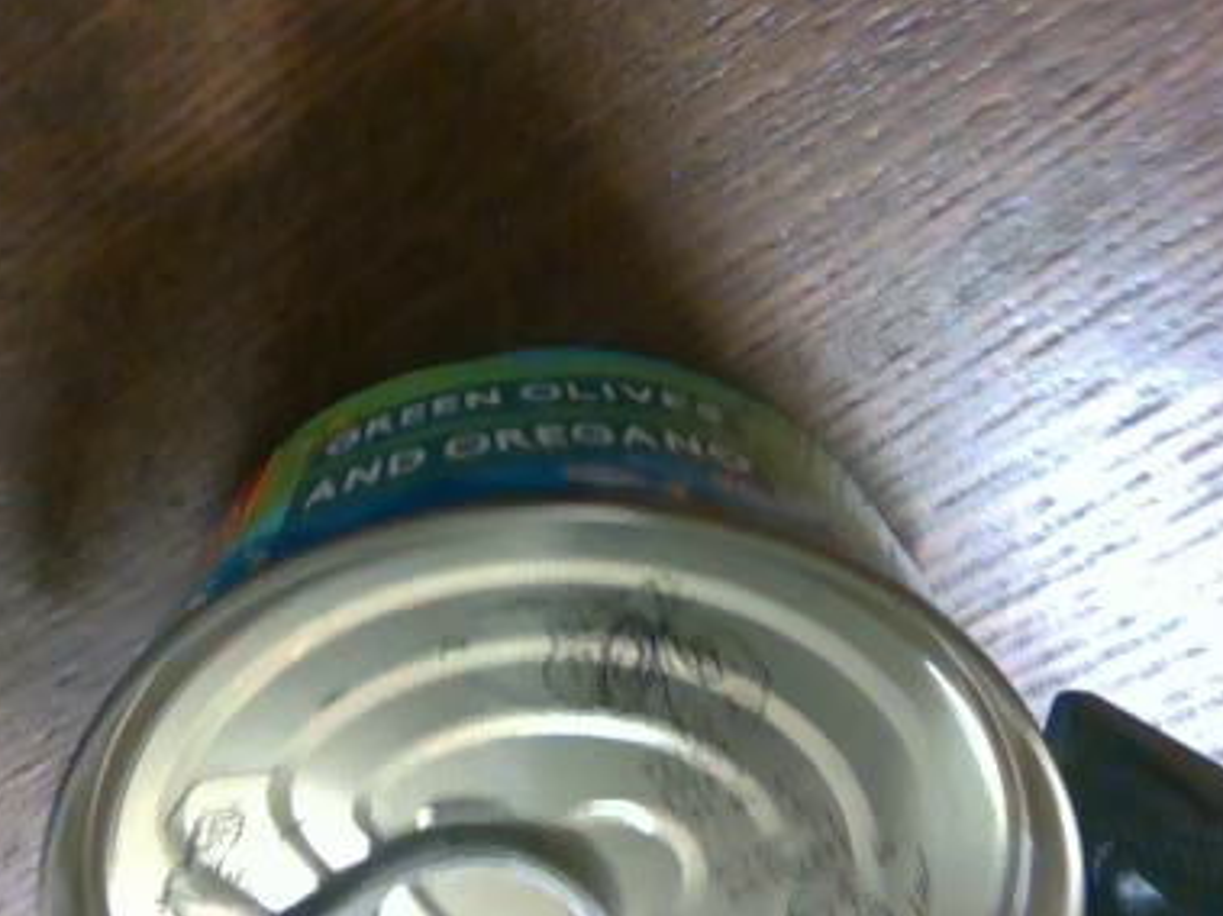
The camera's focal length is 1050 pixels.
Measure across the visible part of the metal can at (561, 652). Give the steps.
Real span ≈ 3.7 cm
Edge pixels: (561, 353), (561, 840)
Span in pixels = 840 − 353 = 487 px
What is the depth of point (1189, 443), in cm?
10.1
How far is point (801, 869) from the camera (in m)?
0.078
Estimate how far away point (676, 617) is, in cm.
6.9
